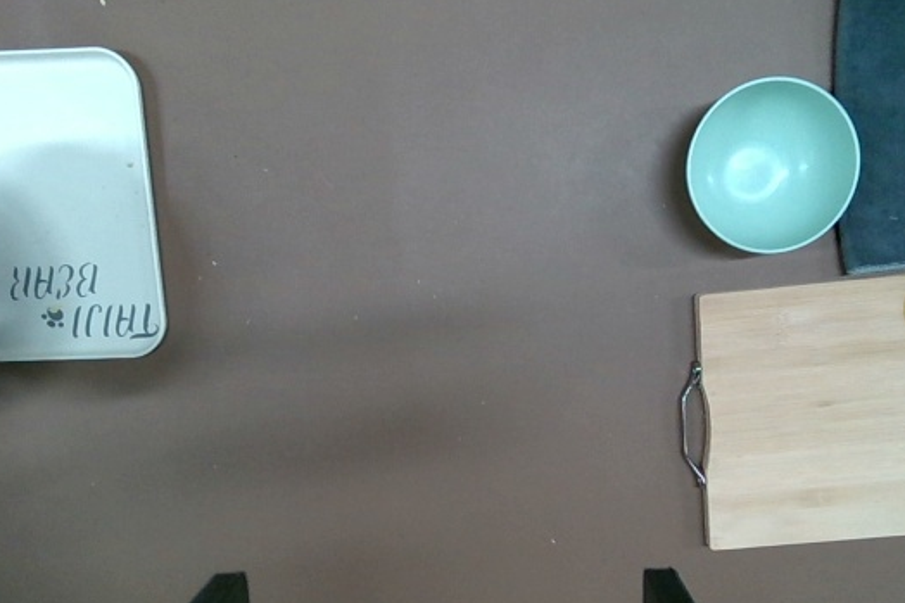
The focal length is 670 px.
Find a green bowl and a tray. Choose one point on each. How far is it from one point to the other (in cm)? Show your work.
Green bowl: at (774, 152), depth ≈ 54.8 cm
Tray: at (42, 137), depth ≈ 57.6 cm
Gap in the image plane ≈ 62.5 cm
Depth gap = 57.6 - 54.8 = 2.8 cm
Distance = √(gap in the image plane² + depth gap²) = √(62.5² + 2.8²) = 62.6 cm
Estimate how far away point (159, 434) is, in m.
0.62
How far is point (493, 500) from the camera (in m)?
0.62
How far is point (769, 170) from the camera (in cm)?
55.2
